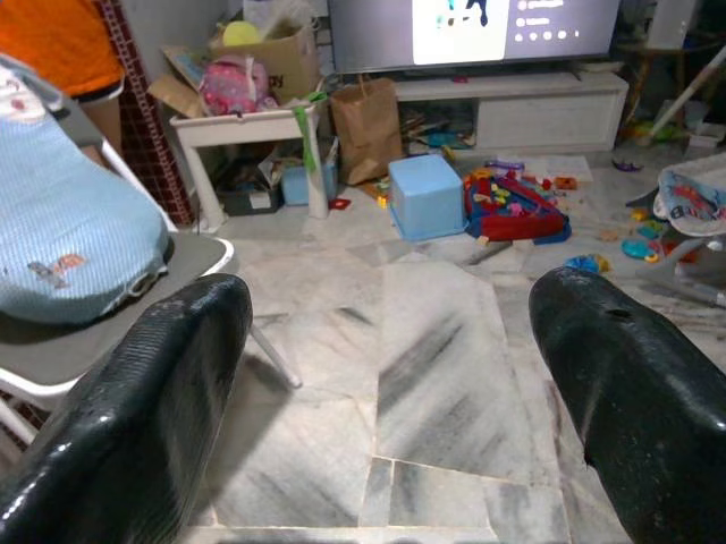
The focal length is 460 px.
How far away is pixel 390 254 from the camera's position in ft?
4.862

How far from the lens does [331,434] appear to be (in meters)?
0.974

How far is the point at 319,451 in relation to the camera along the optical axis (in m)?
0.946

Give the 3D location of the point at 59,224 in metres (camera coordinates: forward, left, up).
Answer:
(0.687, 0.454, 0.068)

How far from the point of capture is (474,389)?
3.390 feet

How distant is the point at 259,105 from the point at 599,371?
1574 mm

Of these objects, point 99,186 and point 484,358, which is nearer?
point 99,186

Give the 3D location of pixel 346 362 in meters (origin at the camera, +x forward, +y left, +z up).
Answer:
(1.131, 0.043, -0.223)

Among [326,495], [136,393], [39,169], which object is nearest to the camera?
[136,393]

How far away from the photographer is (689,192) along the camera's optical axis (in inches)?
50.05

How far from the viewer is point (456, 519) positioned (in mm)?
819

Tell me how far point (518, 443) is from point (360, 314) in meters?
0.522

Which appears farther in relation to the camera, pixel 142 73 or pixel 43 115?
pixel 142 73

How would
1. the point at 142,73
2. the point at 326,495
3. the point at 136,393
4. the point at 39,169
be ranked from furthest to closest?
the point at 142,73 → the point at 326,495 → the point at 39,169 → the point at 136,393

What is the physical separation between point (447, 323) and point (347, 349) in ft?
0.883

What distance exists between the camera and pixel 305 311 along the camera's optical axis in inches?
51.01

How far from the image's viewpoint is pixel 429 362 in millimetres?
1109

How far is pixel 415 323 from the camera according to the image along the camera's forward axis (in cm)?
121.7

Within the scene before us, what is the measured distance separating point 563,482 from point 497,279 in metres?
0.609

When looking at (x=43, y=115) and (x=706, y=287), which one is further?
(x=706, y=287)

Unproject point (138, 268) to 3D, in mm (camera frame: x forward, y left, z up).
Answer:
(721, 351, 4)

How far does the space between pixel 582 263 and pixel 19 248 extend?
128.4cm

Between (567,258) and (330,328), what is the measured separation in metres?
0.744
